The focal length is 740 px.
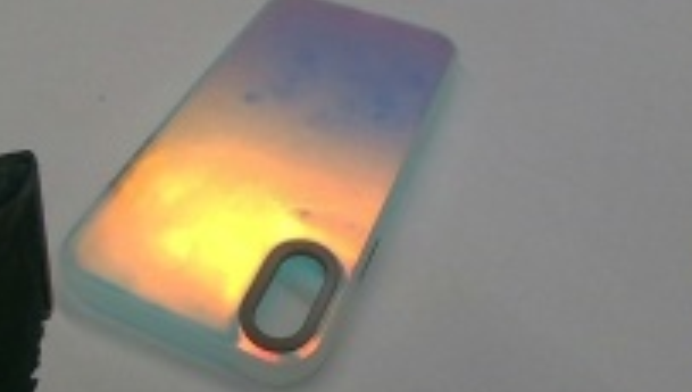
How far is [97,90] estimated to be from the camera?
0.791ft

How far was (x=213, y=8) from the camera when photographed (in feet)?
0.91

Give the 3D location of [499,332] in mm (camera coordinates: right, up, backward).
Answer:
(40, -35, -198)

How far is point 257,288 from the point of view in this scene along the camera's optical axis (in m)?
0.19

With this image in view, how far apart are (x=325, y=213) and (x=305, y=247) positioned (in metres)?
0.01

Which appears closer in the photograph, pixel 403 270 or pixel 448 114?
pixel 403 270

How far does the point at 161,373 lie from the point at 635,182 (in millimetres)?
156

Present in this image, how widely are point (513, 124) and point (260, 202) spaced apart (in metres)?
0.09

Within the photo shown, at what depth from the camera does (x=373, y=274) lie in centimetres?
20.5

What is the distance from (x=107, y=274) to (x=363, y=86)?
109 millimetres

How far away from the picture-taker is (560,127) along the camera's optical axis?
25.3 centimetres

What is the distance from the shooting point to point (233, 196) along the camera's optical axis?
21.2 cm

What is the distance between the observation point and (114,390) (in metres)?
0.17

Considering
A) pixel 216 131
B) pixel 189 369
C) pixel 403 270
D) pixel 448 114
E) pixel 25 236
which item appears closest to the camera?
pixel 25 236

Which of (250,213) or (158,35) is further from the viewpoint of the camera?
(158,35)

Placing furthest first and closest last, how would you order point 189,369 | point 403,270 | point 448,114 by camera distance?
point 448,114 > point 403,270 > point 189,369

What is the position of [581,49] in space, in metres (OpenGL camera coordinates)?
(0.090, 0.057, -0.284)

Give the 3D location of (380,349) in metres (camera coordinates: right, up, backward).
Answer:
(0.008, -0.038, -0.190)

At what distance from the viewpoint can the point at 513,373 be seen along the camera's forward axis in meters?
0.19

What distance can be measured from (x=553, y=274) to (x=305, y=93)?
98 mm

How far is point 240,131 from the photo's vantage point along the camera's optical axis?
0.760ft

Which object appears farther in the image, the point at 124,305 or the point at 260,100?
the point at 260,100

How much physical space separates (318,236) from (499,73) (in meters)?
0.10
